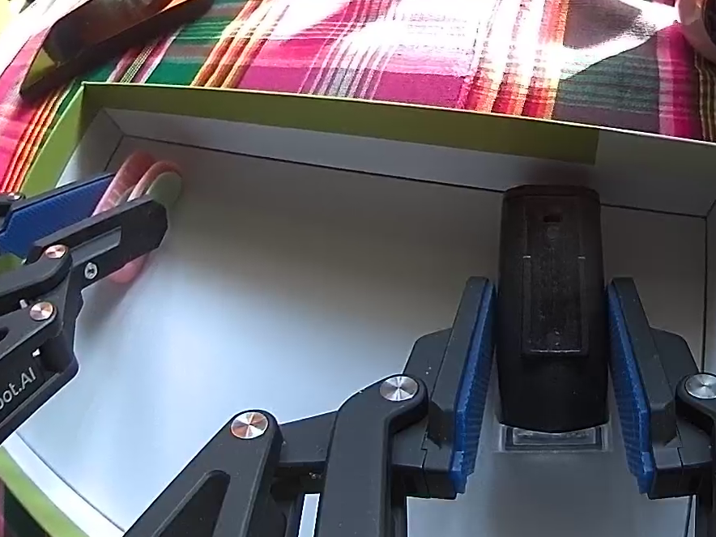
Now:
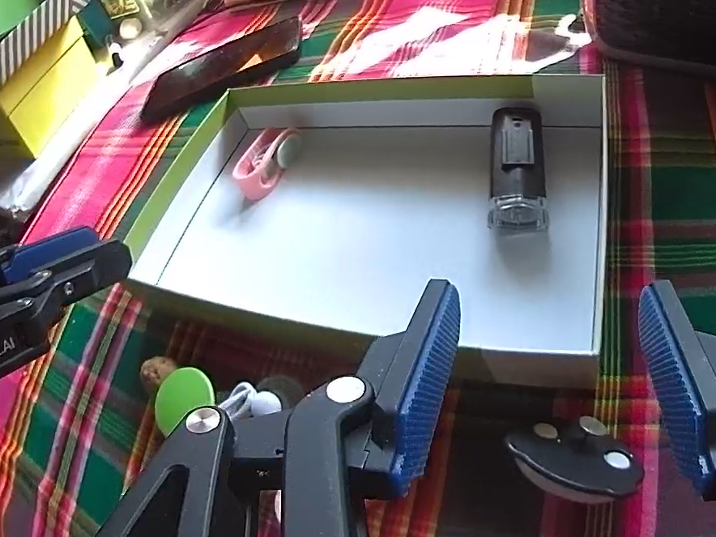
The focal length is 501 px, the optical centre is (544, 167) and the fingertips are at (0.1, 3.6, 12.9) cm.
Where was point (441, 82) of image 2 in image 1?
[427, 114]
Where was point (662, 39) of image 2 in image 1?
out of view
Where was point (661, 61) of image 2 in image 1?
out of view
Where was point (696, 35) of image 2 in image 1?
out of view
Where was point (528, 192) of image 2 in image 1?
[577, 408]
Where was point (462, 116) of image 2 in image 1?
[455, 171]
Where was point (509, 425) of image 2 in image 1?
out of view
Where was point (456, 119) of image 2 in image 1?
[443, 174]
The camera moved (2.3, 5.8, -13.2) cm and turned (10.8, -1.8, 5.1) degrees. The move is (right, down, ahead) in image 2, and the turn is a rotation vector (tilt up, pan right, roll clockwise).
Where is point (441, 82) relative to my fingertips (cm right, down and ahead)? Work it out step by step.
In image 1: (427, 114)
Lens distortion: small
Corrected for the turn = (427, 114) rotated by (-10.8, 1.8, -5.1) degrees = (444, 219)
Disparity in y = 219 - 82 = 137 px
Pixels from centre = 219 - 167 = 52 px
Depth = (focal length × move down - pixels from centre × move ahead) / disparity = (501 × 5.8 - 52 × (-13.2)) / 137 = (2905.8 - (-686.4)) / 137 = 3592.2 / 137 = 26.2 cm
Right of the camera ≈ -5.6 cm
Down from the camera ≈ -4.6 cm
From the fingertips = (right, down, depth) - fingertips = (-5.6, -4.6, 26.2) - (0.1, 3.6, 12.9) = (-5.7, -8.2, 13.3) cm
Between the fingers? no
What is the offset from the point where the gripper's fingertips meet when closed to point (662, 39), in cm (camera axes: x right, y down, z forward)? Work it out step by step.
In image 1: out of view, so can't triangulate
Estimated depth ≈ 27.9 cm
Right of the camera ≈ 6.8 cm
Down from the camera ≈ -7.5 cm
From the fingertips = (right, down, depth) - fingertips = (6.8, -7.5, 27.9) - (0.1, 3.6, 12.9) = (6.7, -11.1, 15.0) cm
Between the fingers? no
